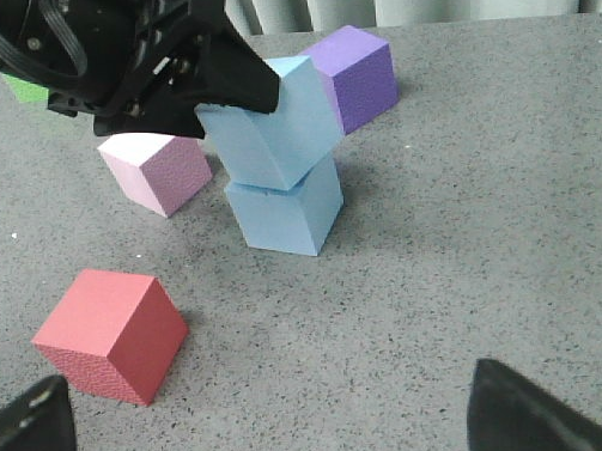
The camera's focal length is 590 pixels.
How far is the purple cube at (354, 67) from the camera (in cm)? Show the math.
Real span ≈ 8.2 cm
Edges: (335, 31), (379, 112)
Span in pixels = √((379 - 335)² + (112 - 31)²) = 92 px
Distance from the camera = focal length × real span / span in pixels = 590 × 8.2 / 92 = 52.6 cm
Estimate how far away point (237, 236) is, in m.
0.472
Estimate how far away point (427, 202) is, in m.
0.438
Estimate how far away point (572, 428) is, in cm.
8.6
